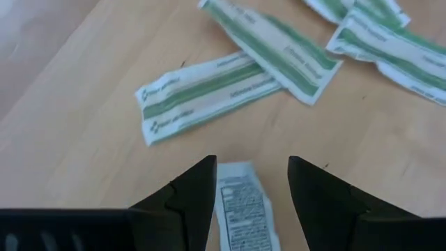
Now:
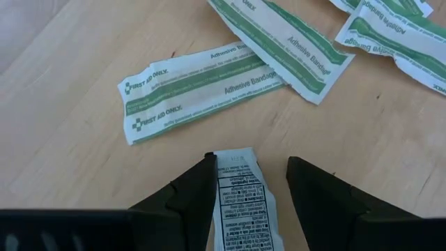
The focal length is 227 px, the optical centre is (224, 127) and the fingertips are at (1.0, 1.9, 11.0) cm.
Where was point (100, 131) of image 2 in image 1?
[122, 134]
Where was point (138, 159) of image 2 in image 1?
[156, 159]
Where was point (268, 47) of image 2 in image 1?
[267, 55]
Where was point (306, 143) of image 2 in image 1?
[301, 138]
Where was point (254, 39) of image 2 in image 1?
[254, 49]
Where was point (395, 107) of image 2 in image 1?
[378, 105]
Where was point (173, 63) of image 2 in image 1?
[184, 72]
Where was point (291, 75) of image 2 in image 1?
[288, 80]
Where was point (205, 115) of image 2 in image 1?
[214, 117]
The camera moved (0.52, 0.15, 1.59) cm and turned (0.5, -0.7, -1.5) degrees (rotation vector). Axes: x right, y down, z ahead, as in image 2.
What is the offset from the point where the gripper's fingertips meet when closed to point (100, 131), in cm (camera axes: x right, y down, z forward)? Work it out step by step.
Same point in image 1: (122, 134)
Lens distortion: small
Corrected for the turn = (122, 134) rotated by (-0.5, 0.7, 1.5) degrees = (125, 133)
Parallax in x = 125 − 100 = 25 px
Pixels from centre = 125 − 224 = -99 px
Depth = (focal length × move right − pixels from centre × move ahead) ÷ parallax = (227 × 0.52 − (-99) × 1.59) ÷ 25 = (118.04 − (-157.41)) ÷ 25 = 275.45 ÷ 25 = 11.0 cm
Right of the camera = (x − centre x) × depth ÷ focal length = (100 − 224) × 11.0 ÷ 227 = -6.0 cm
Down from the camera = (y − centre y) × depth ÷ focal length = (131 − 127) × 11.0 ÷ 227 = 0.2 cm
Offset = (right, down, depth) − fingertips = (-6.0, 0.2, 11.0) − (1.0, 1.9, 11.0) = (-7.0, -1.7, 0.0) cm
Would the fingertips close on that exact spot? no
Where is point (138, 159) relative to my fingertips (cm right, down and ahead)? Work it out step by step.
Same point in image 1: (156, 159)
Lens distortion: small
Corrected for the turn = (156, 159) rotated by (-0.5, 0.7, 1.5) degrees = (158, 159)
Parallax in x = 158 − 138 = 20 px
Pixels from centre = 158 − 224 = -66 px
Depth = (focal length × move right − pixels from centre × move ahead) ÷ parallax = (227 × 0.52 − (-66) × 1.59) ÷ 20 = (118.04 − (-104.94)) ÷ 20 = 222.98 ÷ 20 = 11.1 cm
Right of the camera = (x − centre x) × depth ÷ focal length = (138 − 224) × 11.1 ÷ 227 = -4.2 cm
Down from the camera = (y − centre y) × depth ÷ focal length = (159 − 127) × 11.1 ÷ 227 = 1.6 cm
Offset = (right, down, depth) − fingertips = (-4.2, 1.6, 11.1) − (1.0, 1.9, 11.0) = (-5.2, -0.3, 0.1) cm
Would the fingertips close on that exact spot? no
